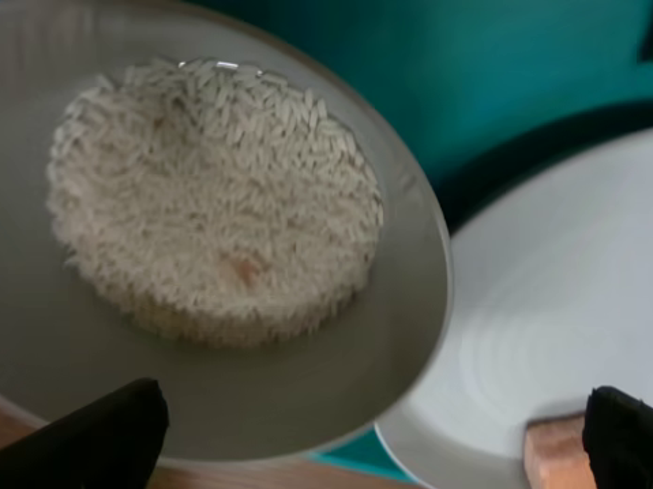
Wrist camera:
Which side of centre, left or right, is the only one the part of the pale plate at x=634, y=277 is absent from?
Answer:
left
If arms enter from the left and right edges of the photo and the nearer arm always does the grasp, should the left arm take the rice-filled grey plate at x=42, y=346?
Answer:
yes
